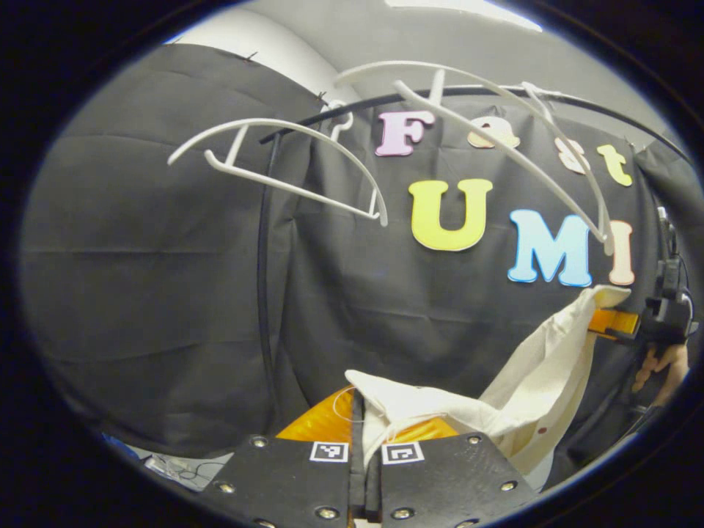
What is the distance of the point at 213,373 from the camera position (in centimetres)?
68.3

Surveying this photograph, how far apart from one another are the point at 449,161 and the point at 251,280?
3.280ft

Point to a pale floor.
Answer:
(182, 469)

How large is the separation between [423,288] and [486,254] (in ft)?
0.88

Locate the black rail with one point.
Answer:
(556, 99)

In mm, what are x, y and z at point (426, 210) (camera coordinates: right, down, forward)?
(288, -240, 857)

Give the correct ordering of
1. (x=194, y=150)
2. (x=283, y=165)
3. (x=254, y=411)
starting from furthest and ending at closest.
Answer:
(x=283, y=165) > (x=254, y=411) > (x=194, y=150)

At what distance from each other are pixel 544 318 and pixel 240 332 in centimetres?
110.8

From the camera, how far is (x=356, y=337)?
34.08 inches

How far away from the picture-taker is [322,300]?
3.156 ft

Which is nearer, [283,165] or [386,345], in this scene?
[386,345]

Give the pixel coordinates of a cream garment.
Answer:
(527, 381)

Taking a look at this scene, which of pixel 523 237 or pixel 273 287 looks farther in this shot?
pixel 273 287

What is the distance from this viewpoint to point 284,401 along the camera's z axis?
0.90 metres

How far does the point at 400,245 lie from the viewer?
87.0 cm

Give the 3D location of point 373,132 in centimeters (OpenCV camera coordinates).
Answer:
(10.5, -79.4, 105.9)

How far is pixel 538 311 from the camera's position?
1.931 ft

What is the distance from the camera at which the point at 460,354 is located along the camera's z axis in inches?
27.45

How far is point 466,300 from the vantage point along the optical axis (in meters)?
0.73

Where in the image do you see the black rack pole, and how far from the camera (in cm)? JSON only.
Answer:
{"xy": [263, 279], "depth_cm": 40.3}

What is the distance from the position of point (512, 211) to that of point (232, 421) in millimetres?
1499
